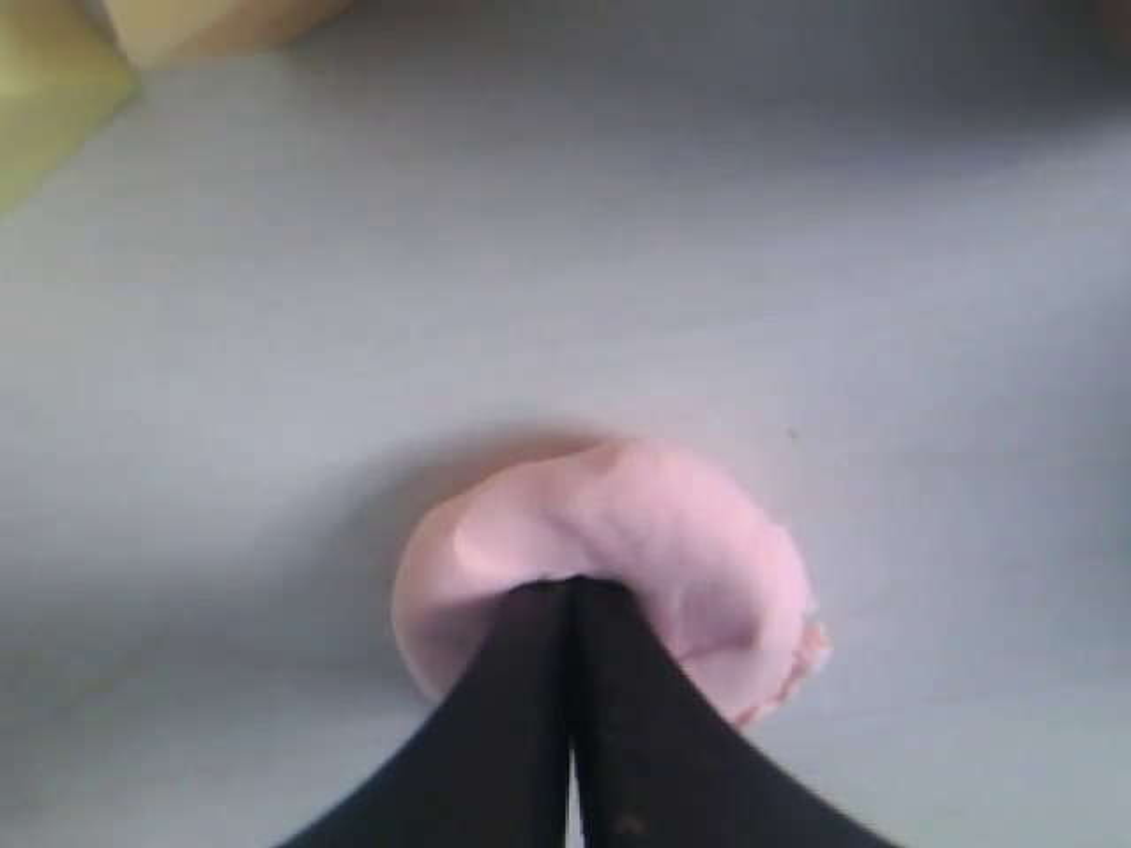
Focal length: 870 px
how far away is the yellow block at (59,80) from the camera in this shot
Roughly 8.9 centimetres from the viewpoint.
